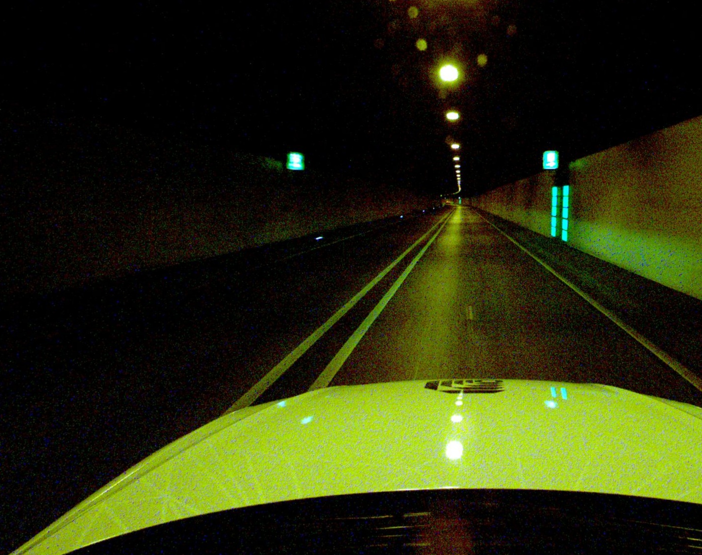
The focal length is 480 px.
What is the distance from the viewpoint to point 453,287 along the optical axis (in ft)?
27.8

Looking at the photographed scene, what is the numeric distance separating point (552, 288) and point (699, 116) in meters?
3.67

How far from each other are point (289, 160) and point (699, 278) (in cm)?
1385

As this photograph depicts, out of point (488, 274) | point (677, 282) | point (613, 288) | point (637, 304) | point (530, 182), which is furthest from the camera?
point (530, 182)

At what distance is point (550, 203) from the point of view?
662 inches

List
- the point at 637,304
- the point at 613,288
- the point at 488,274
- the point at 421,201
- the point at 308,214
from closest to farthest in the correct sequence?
1. the point at 637,304
2. the point at 613,288
3. the point at 488,274
4. the point at 308,214
5. the point at 421,201

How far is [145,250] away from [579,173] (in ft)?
35.3

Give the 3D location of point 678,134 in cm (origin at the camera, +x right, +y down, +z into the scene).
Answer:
(504, -211, 635)

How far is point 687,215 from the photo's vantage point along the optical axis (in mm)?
6132

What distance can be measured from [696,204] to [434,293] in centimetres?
426

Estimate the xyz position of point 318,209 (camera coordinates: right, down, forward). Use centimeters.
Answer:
(-128, -290, 2132)

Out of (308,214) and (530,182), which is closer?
(308,214)

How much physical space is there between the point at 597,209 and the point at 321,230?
13303mm

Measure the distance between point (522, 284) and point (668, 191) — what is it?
3.01m

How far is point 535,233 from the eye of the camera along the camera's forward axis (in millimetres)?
20272

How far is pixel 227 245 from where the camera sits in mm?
13793

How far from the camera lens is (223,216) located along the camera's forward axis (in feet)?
44.2

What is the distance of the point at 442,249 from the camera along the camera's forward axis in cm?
1515

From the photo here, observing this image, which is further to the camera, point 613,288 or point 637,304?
point 613,288

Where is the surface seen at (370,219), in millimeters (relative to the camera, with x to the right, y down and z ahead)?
(1412, -3831, 32844)

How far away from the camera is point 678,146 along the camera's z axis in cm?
639

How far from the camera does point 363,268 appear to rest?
441 inches

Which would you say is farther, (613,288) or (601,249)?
(601,249)
